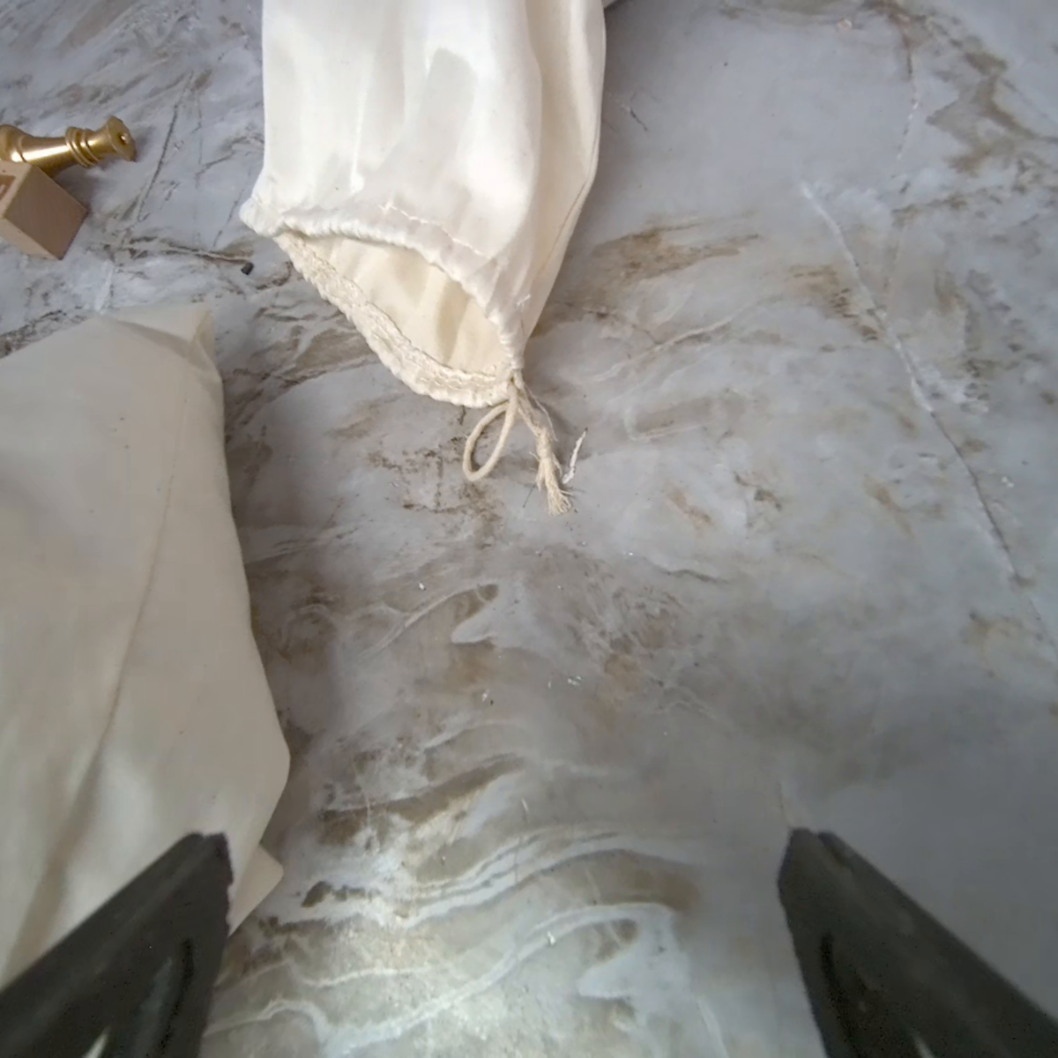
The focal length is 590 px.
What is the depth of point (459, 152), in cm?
17.9
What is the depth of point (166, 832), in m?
0.148
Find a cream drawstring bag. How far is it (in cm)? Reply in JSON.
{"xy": [434, 104], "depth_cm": 18.5}
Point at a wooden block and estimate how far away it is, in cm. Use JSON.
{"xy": [23, 204], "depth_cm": 28.4}
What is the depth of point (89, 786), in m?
0.145
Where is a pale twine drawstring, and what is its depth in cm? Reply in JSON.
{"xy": [522, 406], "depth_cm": 20.1}
